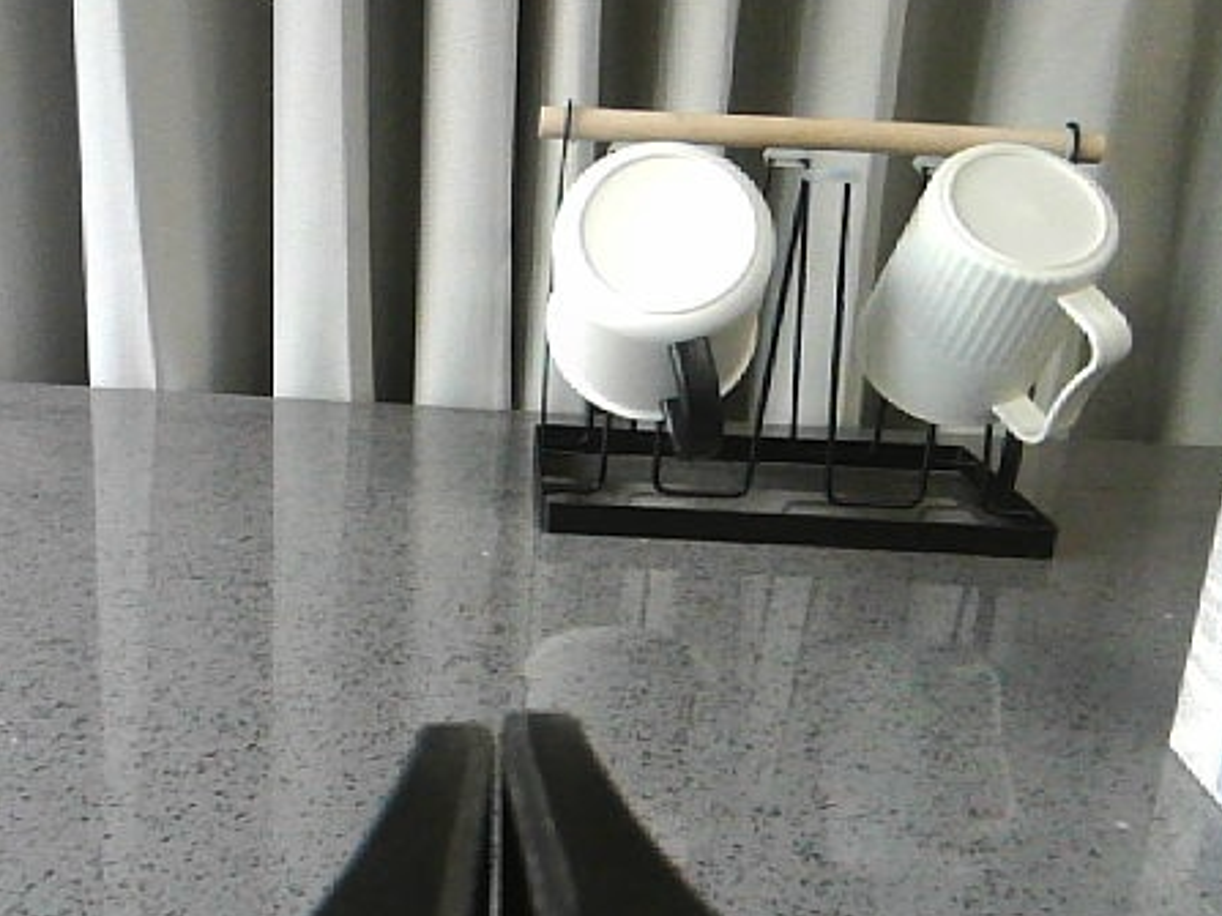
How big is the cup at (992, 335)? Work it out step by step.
True size ≈ 11.4 cm
Edges: (946, 425), (1078, 171)
Size in the image = sqrt((1078 - 946)^2 + (425 - 171)^2) = 286 px
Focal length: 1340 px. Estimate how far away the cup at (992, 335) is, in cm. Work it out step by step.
Depth = focal length * true size / size in the image = 1340 * 11.4 / 286 = 53.4 cm
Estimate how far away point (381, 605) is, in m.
0.493
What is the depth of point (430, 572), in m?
0.524
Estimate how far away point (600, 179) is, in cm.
52.3
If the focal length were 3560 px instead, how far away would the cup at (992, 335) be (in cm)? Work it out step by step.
Depth = focal length * true size / size in the image = 3560 * 11.4 / 286 = 141.9 cm
